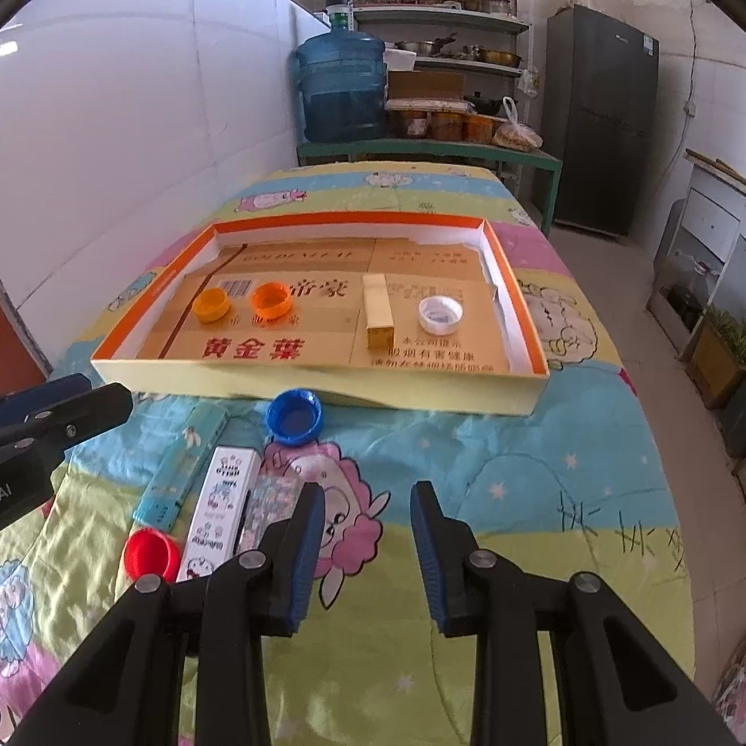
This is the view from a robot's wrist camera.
Between the gold box seen at <379, 313> and the shiny packet, the object deeper in the scene is the gold box.
Between the red cap seen at <151, 552> and the white cap seen at <441, 314>, the lens is nearest to the red cap.
Width-wise, the blue cap seen at <294, 416> comes in at 3 cm.
The white box seen at <220, 511> and the blanket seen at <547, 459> differ in depth, and the closer of them is the white box.
